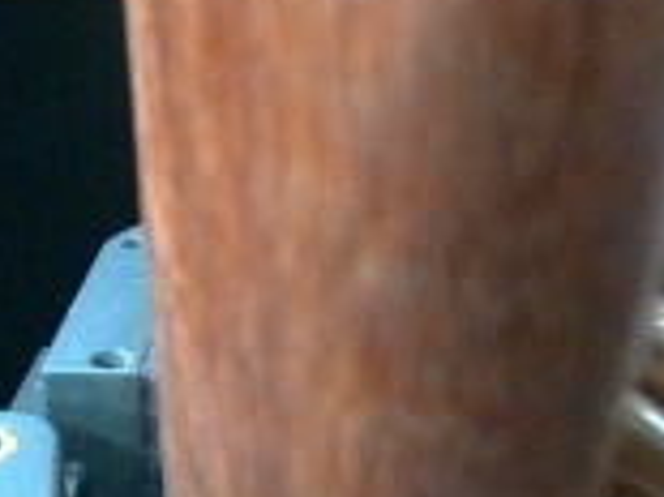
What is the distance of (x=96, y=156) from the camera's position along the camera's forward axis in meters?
1.28

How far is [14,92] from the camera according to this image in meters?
1.19

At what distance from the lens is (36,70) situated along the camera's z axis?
1.20m

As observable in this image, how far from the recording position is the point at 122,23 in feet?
4.11

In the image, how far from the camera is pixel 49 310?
50.94 inches

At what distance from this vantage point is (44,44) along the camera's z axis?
1.20 meters

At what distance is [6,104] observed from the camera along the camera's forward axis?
3.905 feet

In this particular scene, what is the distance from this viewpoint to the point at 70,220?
1.28 meters

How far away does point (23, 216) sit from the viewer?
48.85 inches
